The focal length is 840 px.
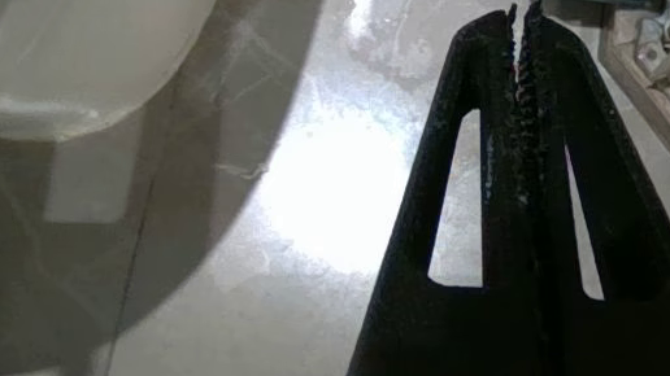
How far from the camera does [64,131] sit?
687 mm

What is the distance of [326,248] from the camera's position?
0.669m

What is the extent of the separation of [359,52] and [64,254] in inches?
11.09

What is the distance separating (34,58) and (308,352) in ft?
0.954

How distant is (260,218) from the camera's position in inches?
26.73

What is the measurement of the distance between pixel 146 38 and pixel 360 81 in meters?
0.169

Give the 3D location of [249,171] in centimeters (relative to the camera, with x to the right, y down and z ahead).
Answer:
(-6.6, -1.5, 68.4)

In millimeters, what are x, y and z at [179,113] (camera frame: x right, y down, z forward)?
(-124, -62, 695)

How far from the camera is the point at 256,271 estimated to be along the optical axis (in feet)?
2.214

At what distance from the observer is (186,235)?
686 mm

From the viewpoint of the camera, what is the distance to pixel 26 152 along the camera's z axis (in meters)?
0.713

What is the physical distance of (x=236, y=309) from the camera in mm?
673

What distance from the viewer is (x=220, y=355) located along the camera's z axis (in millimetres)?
668

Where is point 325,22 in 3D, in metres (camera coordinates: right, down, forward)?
(-0.008, -0.137, 0.685)

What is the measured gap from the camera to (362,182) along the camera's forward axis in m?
0.671
